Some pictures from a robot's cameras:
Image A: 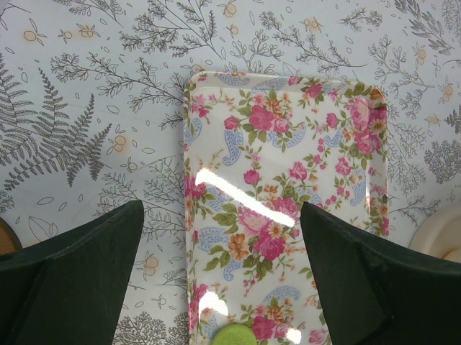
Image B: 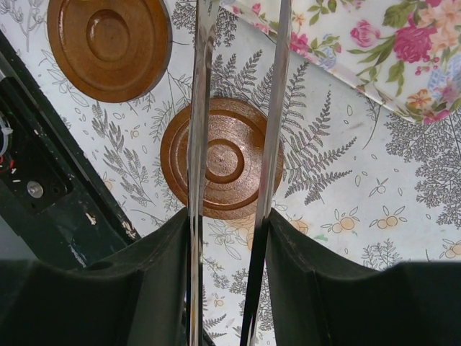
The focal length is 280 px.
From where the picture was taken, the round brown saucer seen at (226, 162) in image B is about 0.249 meters away.
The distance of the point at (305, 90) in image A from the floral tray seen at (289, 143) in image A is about 0.057 meters.
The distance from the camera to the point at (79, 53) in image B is 0.242 meters.
